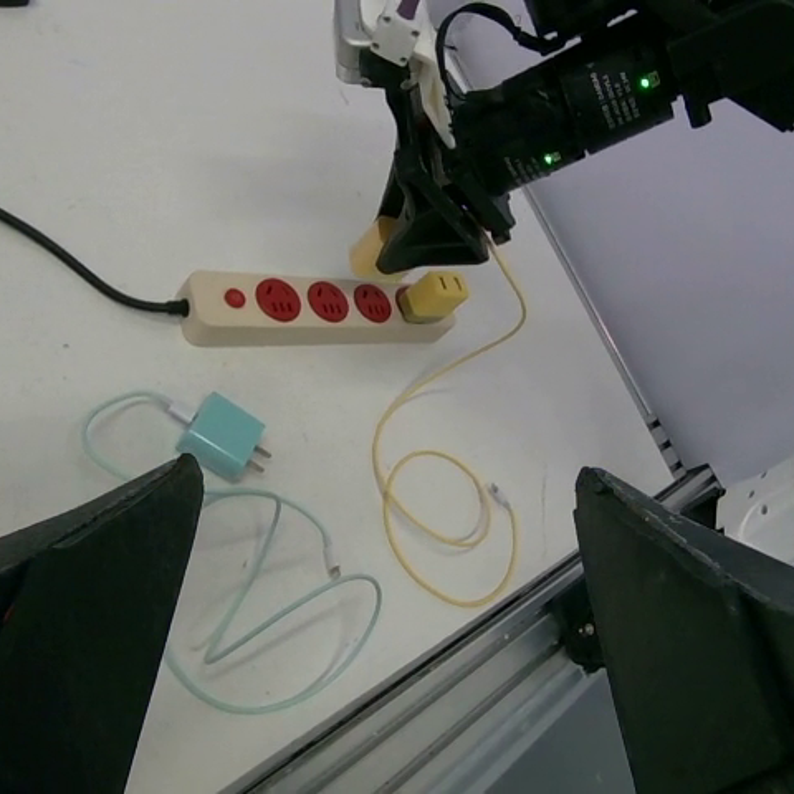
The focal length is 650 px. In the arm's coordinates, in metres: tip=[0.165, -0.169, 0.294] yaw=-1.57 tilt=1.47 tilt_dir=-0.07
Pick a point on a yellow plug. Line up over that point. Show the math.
Yellow plug: pixel (435, 296)
Spot straight below the gripper: (84, 659)
Error right in the image ~ 0.175 m
Error up in the image ~ 0.291 m
Image right, in the arm's axes = (cos(yaw), sin(yaw)) = (cos(-1.57), sin(-1.57)) = (0.001, -1.000)
Image up, in the arm's axes = (-sin(yaw), cos(yaw)) = (1.000, 0.001)
Move = error right * image right + error up * image up = 0.175 * (0.001, -1.000) + 0.291 * (1.000, 0.001) = (0.291, -0.175) m
New position = tip + move = (0.165, -0.169) + (0.291, -0.175) = (0.456, -0.344) m
Distance to move = sqrt(0.291**2 + (-0.175)**2) = 0.340 m
Lined up before the move (within 0.02 m)? 0.340 >= 0.02, so no
